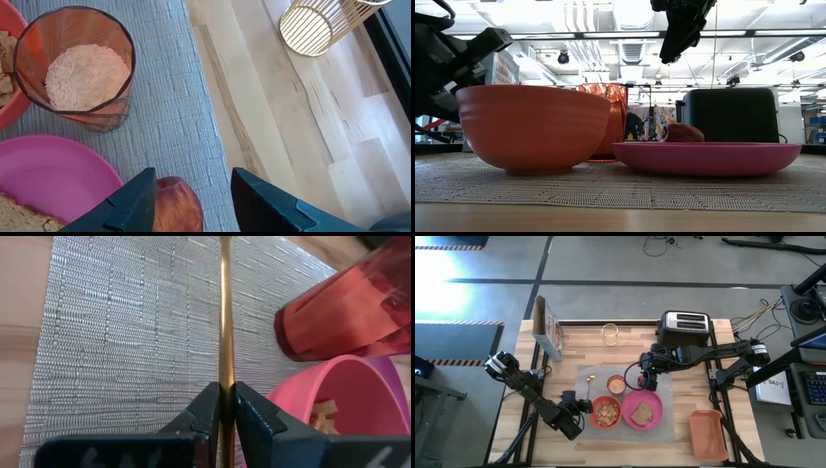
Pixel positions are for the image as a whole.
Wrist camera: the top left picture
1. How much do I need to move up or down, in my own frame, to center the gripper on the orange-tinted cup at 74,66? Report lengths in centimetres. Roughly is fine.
4 centimetres up in the tool frame.
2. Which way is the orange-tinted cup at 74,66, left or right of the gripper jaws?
I'm going with left.
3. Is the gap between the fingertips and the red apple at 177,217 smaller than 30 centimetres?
Yes.
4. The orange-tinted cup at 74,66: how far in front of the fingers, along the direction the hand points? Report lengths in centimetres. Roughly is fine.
Looks like 14 centimetres.
